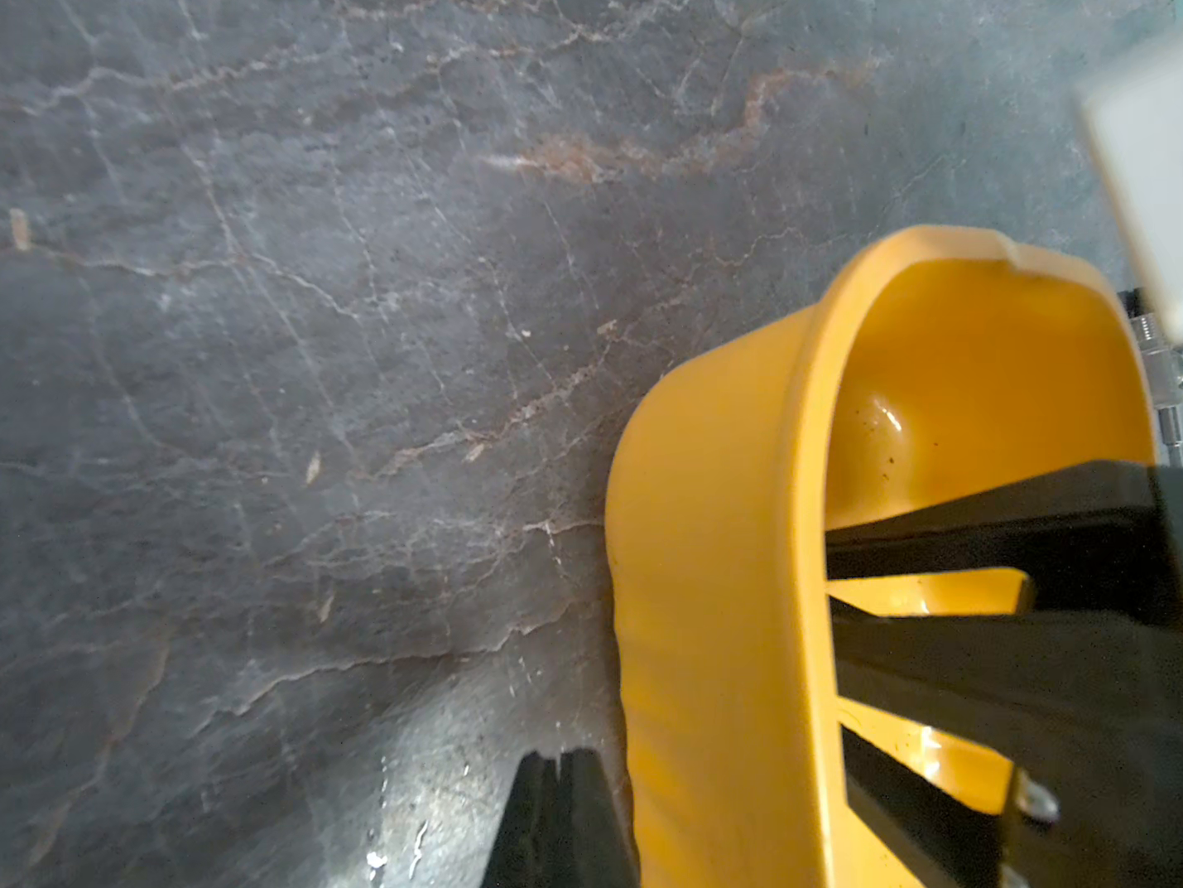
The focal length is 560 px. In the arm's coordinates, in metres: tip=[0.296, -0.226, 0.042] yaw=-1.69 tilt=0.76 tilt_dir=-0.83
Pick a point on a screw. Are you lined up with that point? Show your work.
Screw: pixel (1011, 884)
Spot straight below the gripper: (478, 732)
Gap right in the picture: about 0.078 m
Gap up in the picture: about -0.021 m
Picture right, in the arm's axes = (cos(yaw), sin(yaw)) = (cos(-1.69), sin(-1.69)) = (-0.119, -0.993)
Picture up, in the arm's axes = (-sin(yaw), cos(yaw)) = (0.993, -0.119)
Move = gap right * picture right + gap up * picture up = 0.078 * (-0.119, -0.993) + (-0.021) * (0.993, -0.119) = (-0.030, -0.075) m
New position = tip + move = (0.296, -0.226) + (-0.030, -0.075) = (0.266, -0.301) m
Distance to move = sqrt((-0.030)^2 + (-0.075)^2) = 0.081 m
Lined up (within 0.02 m)? 0.081 >= 0.02, so no
